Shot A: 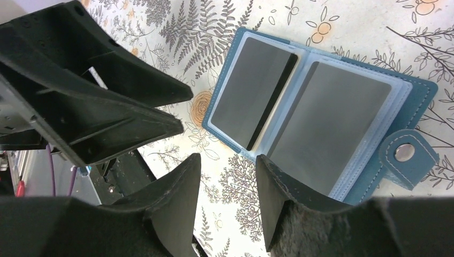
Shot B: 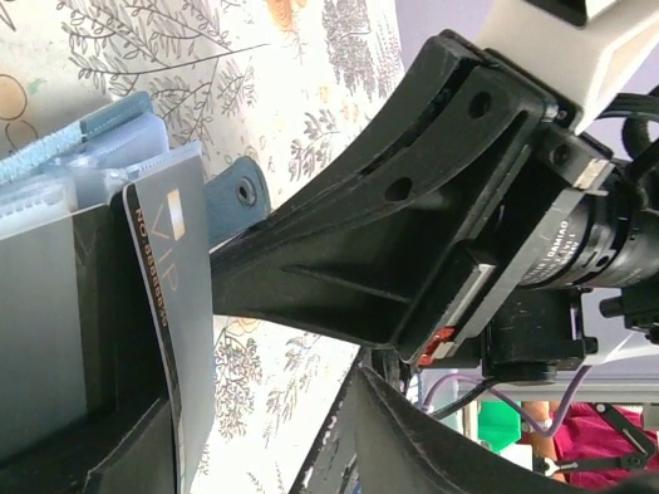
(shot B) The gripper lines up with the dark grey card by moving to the left.
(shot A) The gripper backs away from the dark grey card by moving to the left.
